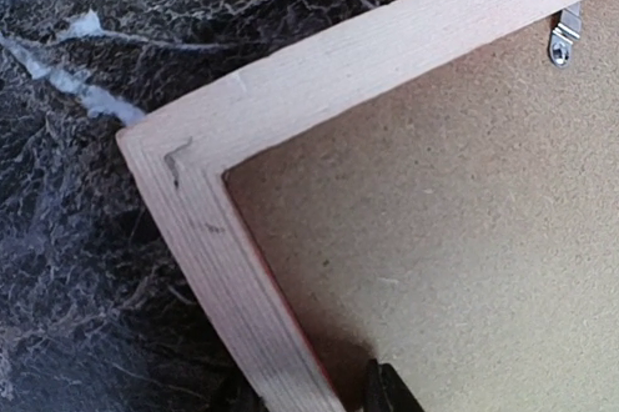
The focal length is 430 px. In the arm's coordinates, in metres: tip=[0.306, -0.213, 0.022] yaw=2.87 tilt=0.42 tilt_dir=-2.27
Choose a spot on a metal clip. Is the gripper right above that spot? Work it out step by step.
Metal clip: pixel (565, 34)
Where the gripper would land: (311, 384)
Offset right in the image ≈ 0.074 m
Offset up in the image ≈ 0.087 m
Image right, in the arm's axes = (cos(yaw), sin(yaw)) = (cos(2.87), sin(2.87)) = (-0.963, 0.268)
Image up, in the arm's axes = (-sin(yaw), cos(yaw)) = (-0.268, -0.963)
Move = offset right × image right + offset up × image up = 0.074 × (-0.963, 0.268) + 0.087 × (-0.268, -0.963) = (-0.095, -0.064) m
Goal = tip + move = (0.306, -0.213) + (-0.095, -0.064) = (0.211, -0.277) m
Distance to move = √((-0.095)² + (-0.064)²) = 0.115 m
Lined up (within 0.02 m)? 0.115 ≥ 0.02, so no
